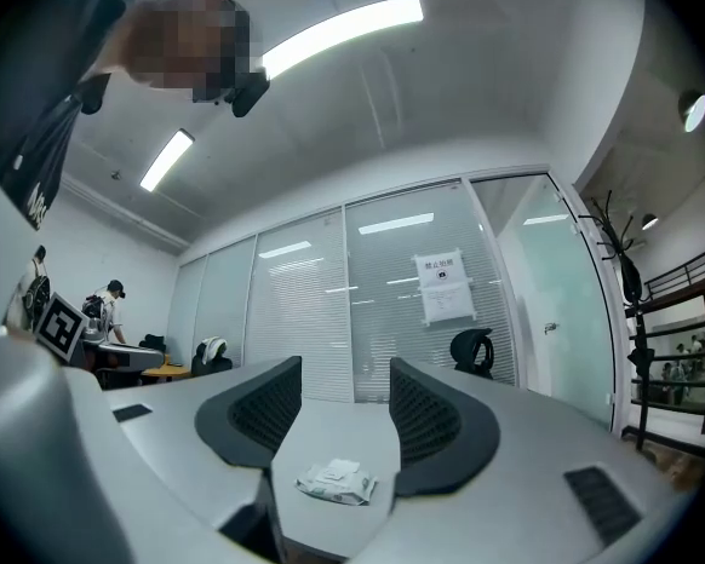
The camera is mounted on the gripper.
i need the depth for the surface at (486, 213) 3.9 ft
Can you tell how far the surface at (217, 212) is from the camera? 8.2 ft
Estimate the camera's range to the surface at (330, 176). 5.9 ft
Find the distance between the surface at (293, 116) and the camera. 5.6 ft
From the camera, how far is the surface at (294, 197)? 6.2 ft
